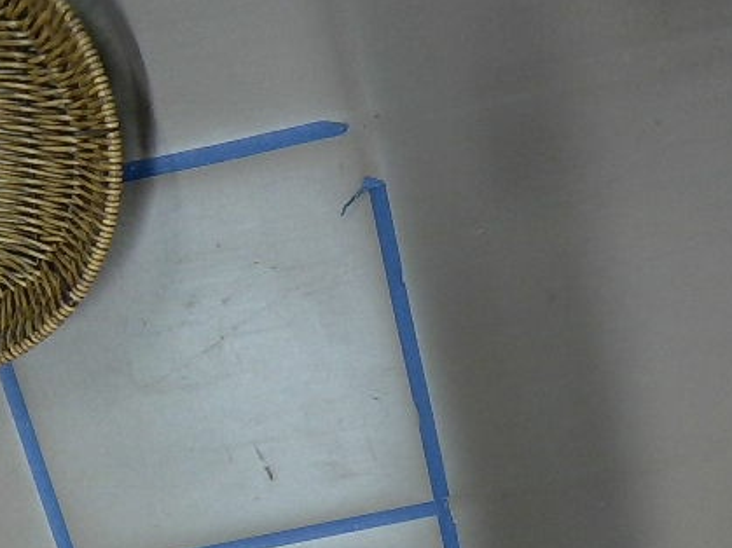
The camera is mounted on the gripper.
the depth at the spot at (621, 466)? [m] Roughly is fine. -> Roughly 0.49m.
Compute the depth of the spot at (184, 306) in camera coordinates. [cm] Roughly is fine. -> Roughly 48cm.
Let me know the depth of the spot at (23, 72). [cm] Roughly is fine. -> Roughly 45cm.
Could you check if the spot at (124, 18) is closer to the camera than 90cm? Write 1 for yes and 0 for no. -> 1
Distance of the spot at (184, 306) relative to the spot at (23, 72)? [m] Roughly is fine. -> Roughly 0.15m.
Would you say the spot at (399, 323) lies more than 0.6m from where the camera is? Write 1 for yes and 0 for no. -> 0
